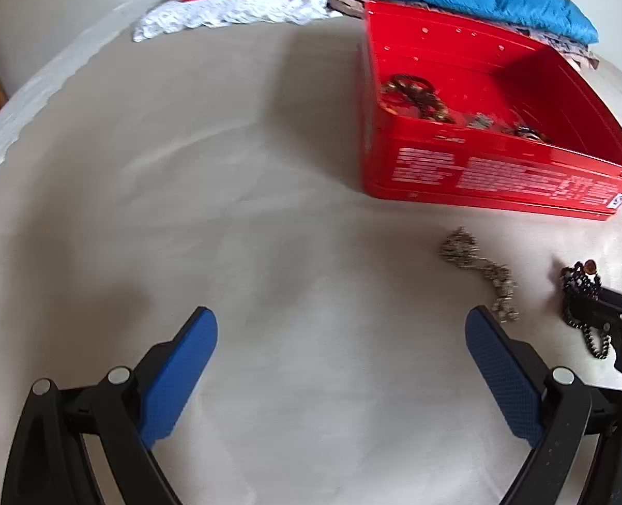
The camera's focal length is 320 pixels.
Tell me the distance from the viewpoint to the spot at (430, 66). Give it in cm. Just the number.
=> 30.7
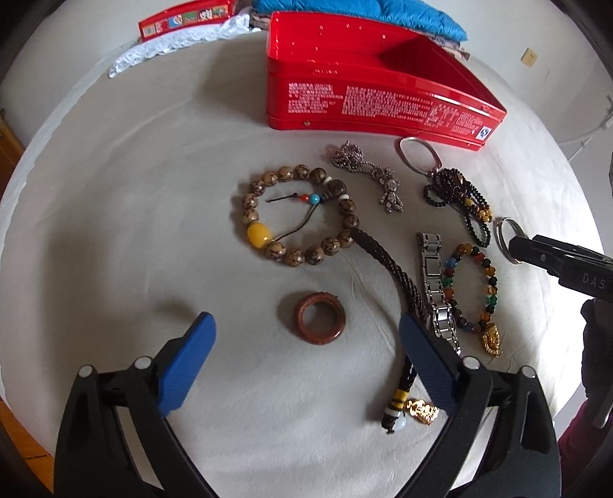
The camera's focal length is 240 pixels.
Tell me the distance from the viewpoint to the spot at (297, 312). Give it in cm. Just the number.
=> 12.8
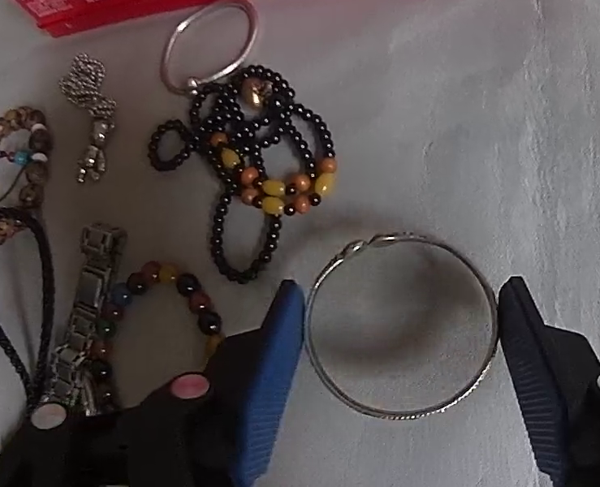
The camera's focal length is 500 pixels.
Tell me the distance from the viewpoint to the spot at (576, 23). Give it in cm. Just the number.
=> 13.8
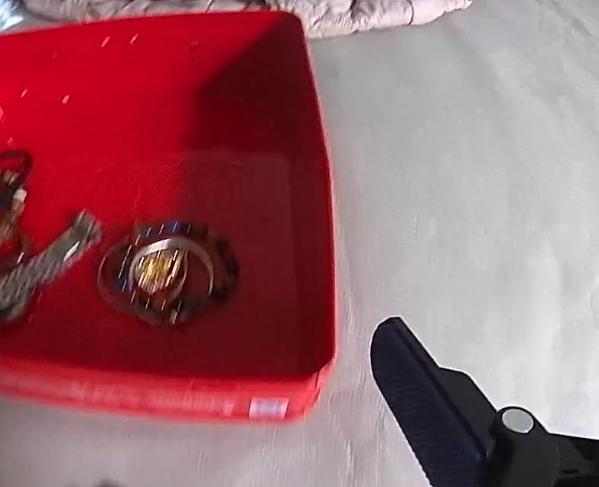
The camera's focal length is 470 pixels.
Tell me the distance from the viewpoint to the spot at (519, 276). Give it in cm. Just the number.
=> 26.4
